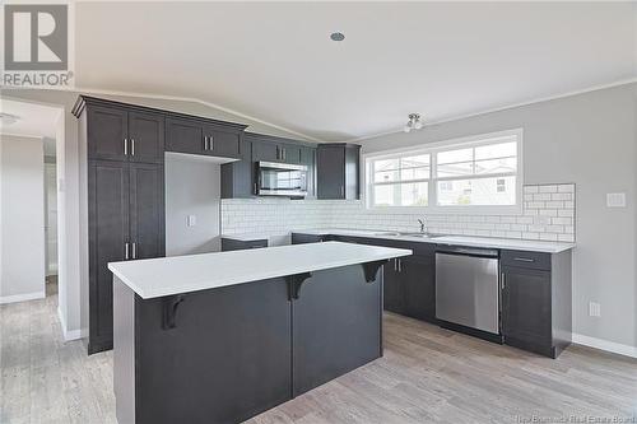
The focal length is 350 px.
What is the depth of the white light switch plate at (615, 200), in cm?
310.0
